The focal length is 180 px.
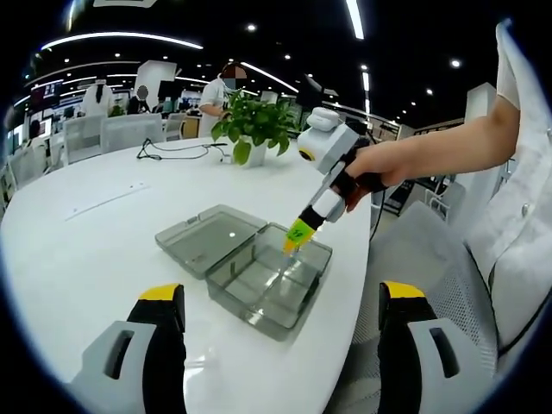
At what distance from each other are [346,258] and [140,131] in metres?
1.240

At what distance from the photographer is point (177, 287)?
0.088 metres

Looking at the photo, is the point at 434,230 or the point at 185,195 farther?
the point at 185,195

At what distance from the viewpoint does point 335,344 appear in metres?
0.168

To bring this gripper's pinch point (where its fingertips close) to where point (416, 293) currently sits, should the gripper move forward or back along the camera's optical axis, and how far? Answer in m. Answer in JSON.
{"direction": "back", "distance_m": 0.043}

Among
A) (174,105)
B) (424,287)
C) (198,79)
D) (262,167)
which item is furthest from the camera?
(198,79)

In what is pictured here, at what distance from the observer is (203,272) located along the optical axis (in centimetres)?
19.0

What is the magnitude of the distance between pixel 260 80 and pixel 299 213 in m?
5.798

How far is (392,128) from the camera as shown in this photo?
4529mm

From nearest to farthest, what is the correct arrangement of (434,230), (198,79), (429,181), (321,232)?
(434,230) → (321,232) → (429,181) → (198,79)

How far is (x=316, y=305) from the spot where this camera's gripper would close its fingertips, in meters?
0.143

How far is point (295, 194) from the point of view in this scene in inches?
22.04

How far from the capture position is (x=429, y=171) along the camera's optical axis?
188 mm

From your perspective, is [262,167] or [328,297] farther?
[262,167]

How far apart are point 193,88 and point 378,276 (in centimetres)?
576.2

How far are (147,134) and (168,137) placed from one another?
5.753 ft

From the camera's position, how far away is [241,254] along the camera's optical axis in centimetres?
24.9

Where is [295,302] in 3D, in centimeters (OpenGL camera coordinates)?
(2.1, -13.2, -22.3)

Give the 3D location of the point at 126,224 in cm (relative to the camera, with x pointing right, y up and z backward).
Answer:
(-30.3, -3.7, -26.2)

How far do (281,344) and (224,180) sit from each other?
488 mm

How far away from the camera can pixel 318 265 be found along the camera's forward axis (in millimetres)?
284

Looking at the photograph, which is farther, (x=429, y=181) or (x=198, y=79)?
(x=198, y=79)

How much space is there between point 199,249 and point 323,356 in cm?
21.8

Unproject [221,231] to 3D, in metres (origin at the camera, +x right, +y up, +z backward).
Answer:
(-0.099, -0.043, -0.293)

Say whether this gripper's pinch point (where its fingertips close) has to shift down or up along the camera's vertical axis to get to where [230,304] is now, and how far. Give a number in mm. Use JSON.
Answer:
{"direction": "down", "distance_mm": 51}

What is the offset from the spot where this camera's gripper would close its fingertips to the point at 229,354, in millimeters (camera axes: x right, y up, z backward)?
(-57, -99, -24)

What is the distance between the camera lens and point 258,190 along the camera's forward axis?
533mm
